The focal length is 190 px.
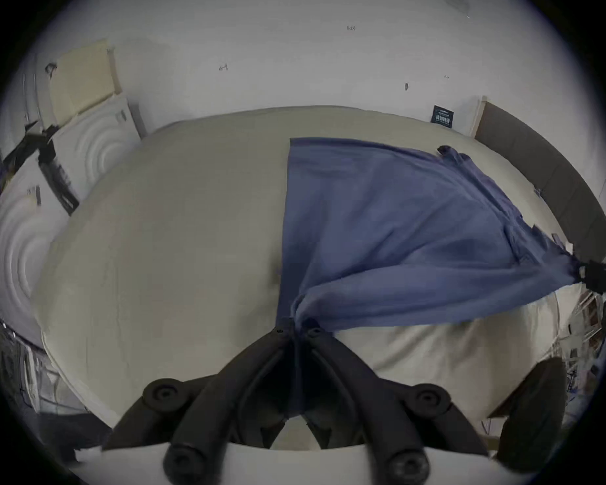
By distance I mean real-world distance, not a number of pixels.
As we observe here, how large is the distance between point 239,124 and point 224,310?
673 millimetres

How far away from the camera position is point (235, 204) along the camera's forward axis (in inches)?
10.88

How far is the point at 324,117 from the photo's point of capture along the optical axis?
619 mm

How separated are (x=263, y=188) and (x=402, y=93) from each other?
41.51 inches

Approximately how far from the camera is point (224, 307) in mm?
182

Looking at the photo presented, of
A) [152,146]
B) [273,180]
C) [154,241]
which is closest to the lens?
[154,241]

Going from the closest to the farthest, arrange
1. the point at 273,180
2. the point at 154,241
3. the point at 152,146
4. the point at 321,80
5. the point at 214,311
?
the point at 214,311, the point at 154,241, the point at 273,180, the point at 152,146, the point at 321,80

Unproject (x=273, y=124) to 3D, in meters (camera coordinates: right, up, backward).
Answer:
(-0.100, 0.403, -0.550)

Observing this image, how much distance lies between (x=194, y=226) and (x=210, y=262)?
0.251ft

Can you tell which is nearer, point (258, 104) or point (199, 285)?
point (199, 285)

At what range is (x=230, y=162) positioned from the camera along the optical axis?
0.368 metres

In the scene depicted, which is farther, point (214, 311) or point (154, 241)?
point (154, 241)

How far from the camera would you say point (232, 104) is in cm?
78.3

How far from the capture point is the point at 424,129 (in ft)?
2.074

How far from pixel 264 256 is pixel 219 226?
0.087 metres

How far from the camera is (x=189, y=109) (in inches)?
29.87

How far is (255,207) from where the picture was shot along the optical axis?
271mm

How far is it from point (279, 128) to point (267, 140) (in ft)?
0.384

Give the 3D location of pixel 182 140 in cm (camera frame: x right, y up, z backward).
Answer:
(-44.0, 37.8, -52.5)

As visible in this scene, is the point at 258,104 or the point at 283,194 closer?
the point at 283,194

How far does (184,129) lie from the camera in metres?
0.633

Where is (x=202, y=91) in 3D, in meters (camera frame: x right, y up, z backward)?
(-0.538, 0.823, -0.691)

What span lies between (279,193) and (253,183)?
5.9 centimetres
